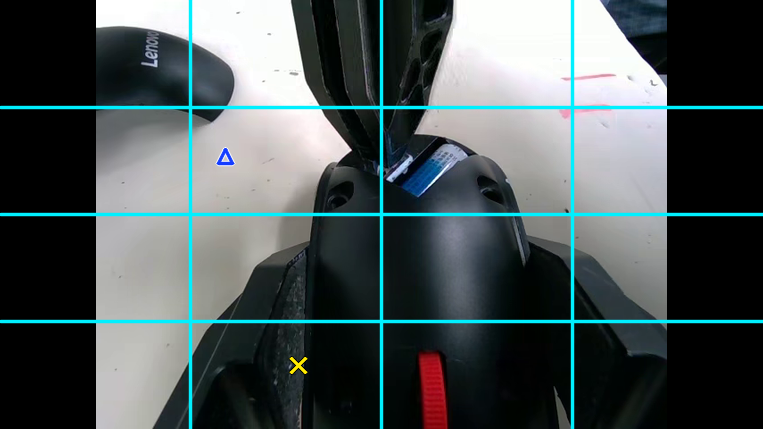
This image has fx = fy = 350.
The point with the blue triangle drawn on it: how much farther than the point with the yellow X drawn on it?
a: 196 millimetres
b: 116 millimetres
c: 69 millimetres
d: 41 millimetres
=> c
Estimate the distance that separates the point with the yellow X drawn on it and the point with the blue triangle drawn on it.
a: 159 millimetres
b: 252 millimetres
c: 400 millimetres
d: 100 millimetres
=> d
